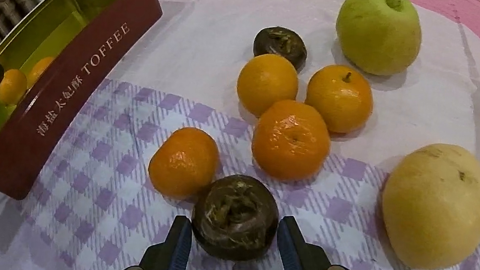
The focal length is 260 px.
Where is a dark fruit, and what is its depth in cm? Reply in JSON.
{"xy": [234, 219], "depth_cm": 11.1}
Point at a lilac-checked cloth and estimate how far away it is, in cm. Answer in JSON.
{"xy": [93, 204], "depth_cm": 14.9}
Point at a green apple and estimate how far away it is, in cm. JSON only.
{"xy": [377, 23], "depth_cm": 12.7}
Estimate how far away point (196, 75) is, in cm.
18.5
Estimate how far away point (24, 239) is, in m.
0.14
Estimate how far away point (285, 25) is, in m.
0.20
